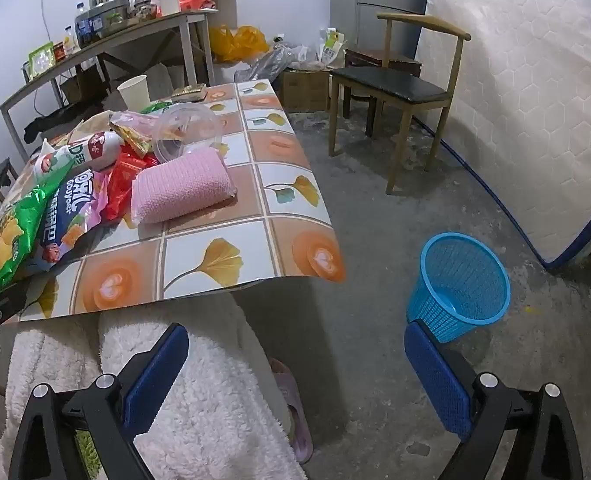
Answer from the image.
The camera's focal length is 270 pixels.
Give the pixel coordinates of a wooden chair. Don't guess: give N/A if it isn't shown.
(397, 82)
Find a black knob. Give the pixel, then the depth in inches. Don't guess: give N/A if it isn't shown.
N/A
